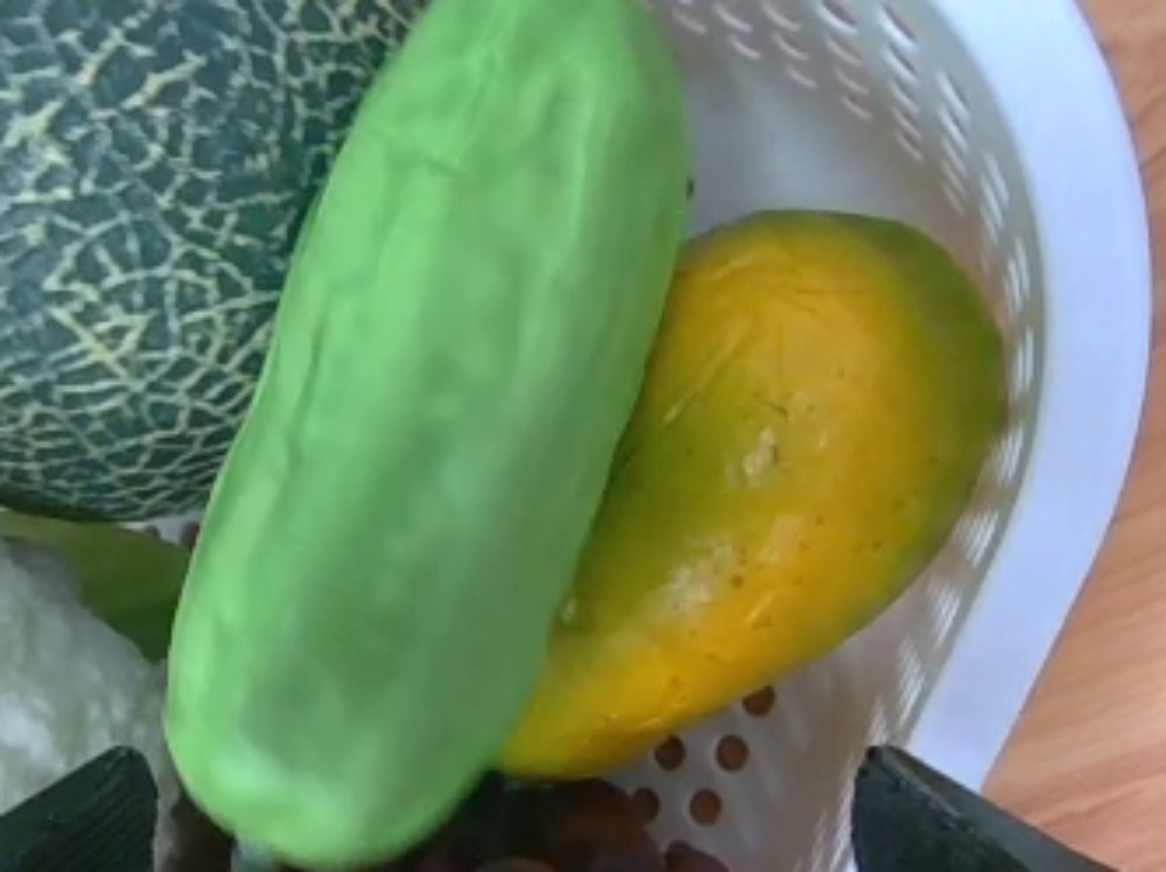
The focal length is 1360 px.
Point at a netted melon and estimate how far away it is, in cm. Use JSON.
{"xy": [40, 113], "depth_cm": 16.6}
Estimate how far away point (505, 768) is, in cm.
21.0
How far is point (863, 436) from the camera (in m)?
0.178
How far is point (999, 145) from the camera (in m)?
0.155
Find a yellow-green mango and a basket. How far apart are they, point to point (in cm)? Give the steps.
Yellow-green mango: at (779, 481), depth ≈ 18.0 cm
Basket: at (1059, 218), depth ≈ 14.6 cm
Gap across the image ≈ 3.5 cm
Depth gap = 18.0 − 14.6 = 3.4 cm
Straight-line distance = √(gap across the image² + depth gap²) = √(3.5² + 3.4²) = 4.9 cm
